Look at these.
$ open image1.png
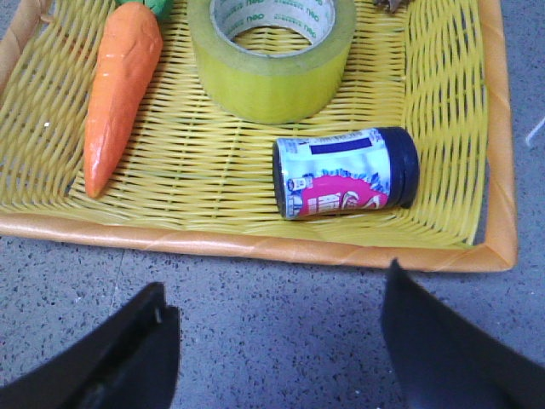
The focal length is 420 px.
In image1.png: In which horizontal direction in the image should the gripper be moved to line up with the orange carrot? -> left
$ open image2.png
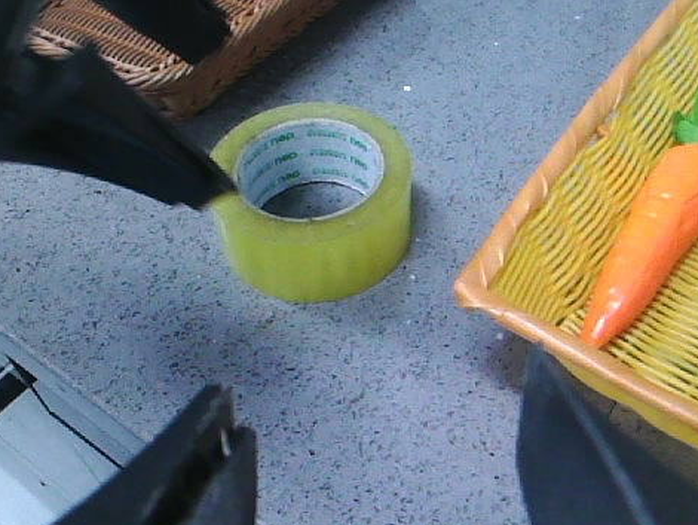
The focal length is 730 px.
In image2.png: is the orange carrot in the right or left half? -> right
